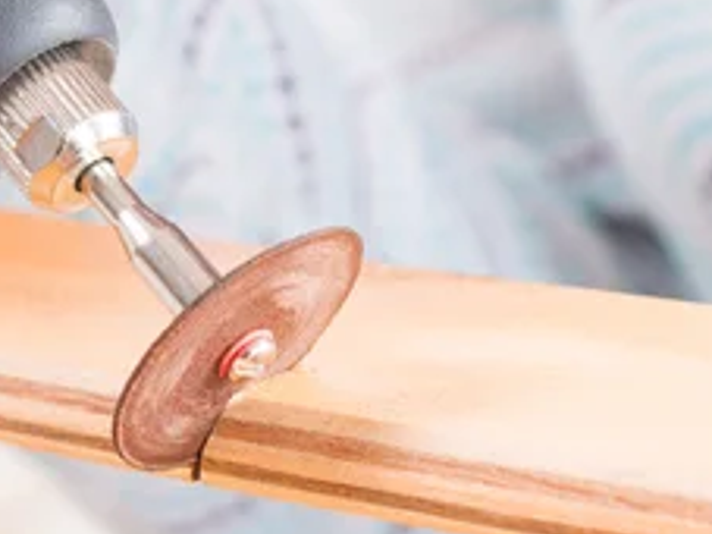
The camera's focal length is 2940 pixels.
**Question:** How far from the camera would you say the cutting disc is, in m?
**Answer:** 0.210

**Question:** Tell me if point <42, 10> is beyond 0.13 meters from the camera. (yes/no)
**Answer:** Yes.

**Question:** Could you estimate how far point <443, 425> is from the camera, in m?
**Answer:** 0.210

